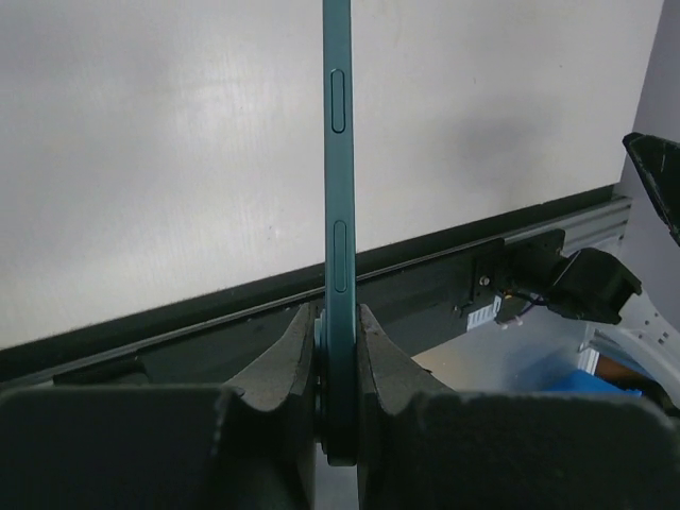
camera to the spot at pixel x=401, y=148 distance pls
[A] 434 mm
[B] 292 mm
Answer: [A]
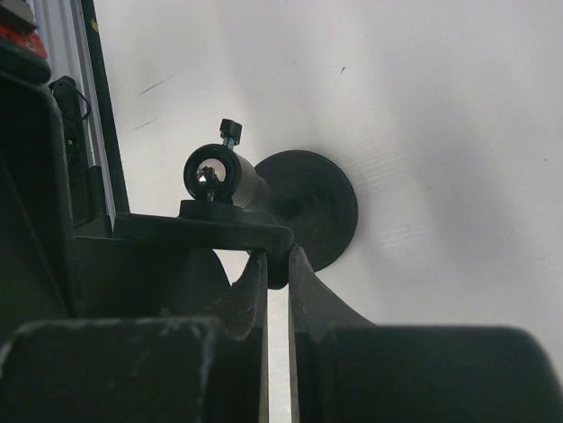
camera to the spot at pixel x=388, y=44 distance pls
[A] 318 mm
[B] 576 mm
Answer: [A]
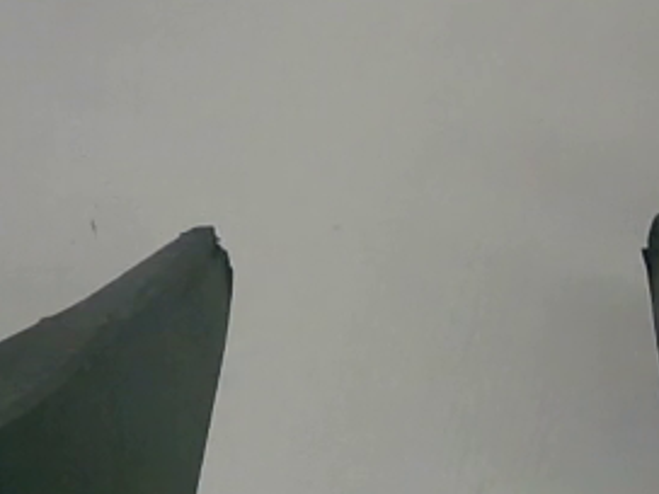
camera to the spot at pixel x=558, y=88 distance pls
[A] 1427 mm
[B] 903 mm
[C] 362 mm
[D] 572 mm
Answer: [C]
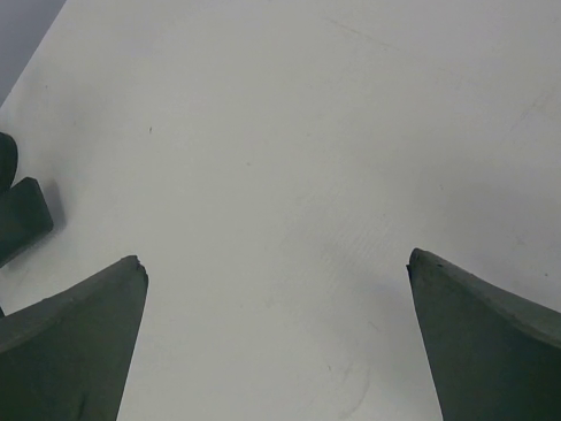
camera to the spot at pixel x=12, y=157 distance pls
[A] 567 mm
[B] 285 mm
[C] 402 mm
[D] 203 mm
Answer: [A]
